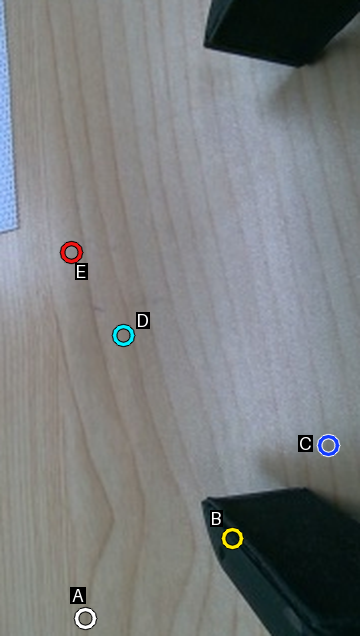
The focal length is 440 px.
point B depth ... 0.08m.
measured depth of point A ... 0.15m.
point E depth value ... 0.15m.
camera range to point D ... 0.14m.
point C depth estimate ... 0.11m.
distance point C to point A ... 0.11m.
